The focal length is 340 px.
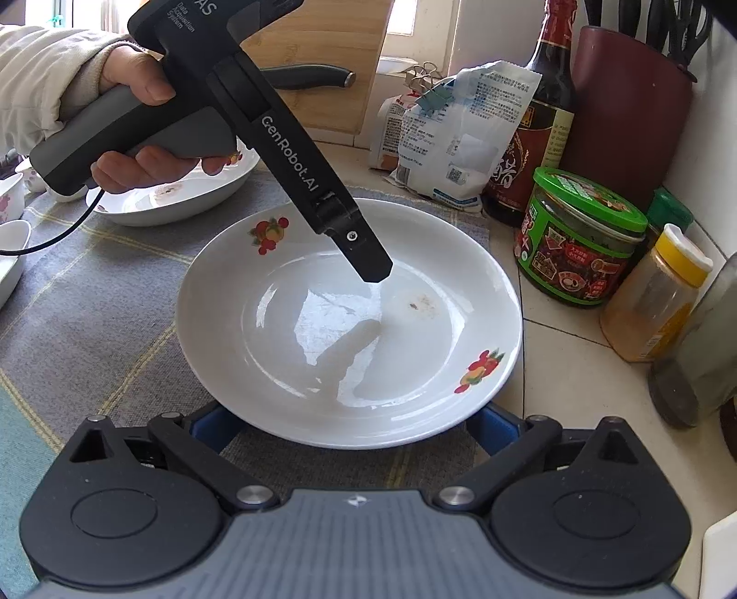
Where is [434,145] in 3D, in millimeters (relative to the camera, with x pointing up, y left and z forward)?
(157, -72, 283)

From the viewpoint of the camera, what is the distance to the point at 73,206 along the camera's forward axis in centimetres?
28.0

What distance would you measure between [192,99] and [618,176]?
337 mm

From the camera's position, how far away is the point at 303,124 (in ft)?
1.04

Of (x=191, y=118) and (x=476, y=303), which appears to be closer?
(x=191, y=118)

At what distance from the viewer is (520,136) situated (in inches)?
9.60

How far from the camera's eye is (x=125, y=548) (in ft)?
0.12

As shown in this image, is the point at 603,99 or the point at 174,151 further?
the point at 603,99

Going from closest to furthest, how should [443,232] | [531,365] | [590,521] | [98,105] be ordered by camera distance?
[590,521] < [98,105] < [531,365] < [443,232]

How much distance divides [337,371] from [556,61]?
1.003ft

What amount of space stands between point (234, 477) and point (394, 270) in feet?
0.59

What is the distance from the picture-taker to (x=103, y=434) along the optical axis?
0.225 feet

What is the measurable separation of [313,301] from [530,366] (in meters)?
0.14

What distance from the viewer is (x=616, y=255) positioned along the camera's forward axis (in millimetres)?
188

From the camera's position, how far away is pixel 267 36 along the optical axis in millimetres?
282

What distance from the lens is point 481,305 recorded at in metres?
0.17

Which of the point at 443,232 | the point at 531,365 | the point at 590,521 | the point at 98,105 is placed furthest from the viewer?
the point at 443,232

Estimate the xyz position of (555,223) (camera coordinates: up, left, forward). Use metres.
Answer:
(0.065, -0.140, 0.206)

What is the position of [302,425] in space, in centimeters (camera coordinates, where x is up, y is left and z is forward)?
(-3.8, 1.9, 11.4)

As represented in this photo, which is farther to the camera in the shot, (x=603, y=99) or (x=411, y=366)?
(x=603, y=99)

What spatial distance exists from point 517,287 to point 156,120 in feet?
0.84

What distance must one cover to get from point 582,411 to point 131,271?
12.47 inches

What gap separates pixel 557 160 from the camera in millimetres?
250
